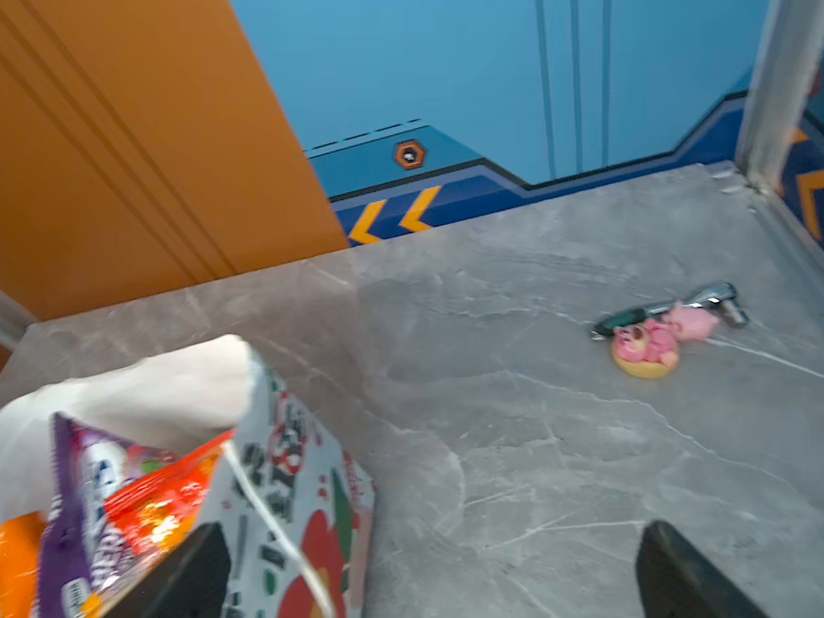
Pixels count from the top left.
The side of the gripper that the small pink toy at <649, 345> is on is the right.
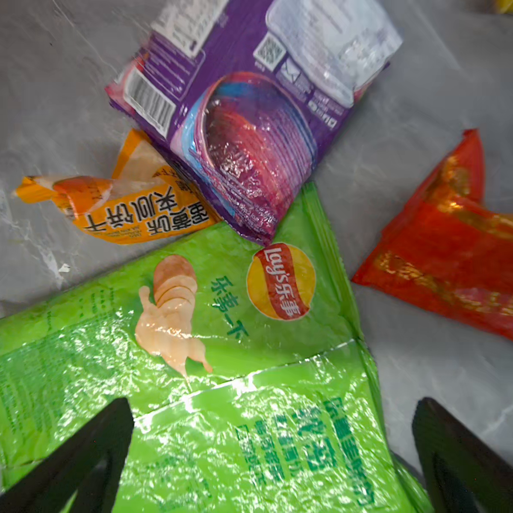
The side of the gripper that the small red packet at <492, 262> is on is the right.
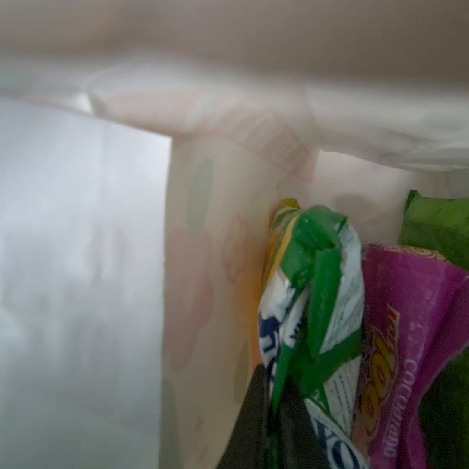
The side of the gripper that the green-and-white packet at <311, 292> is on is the right.
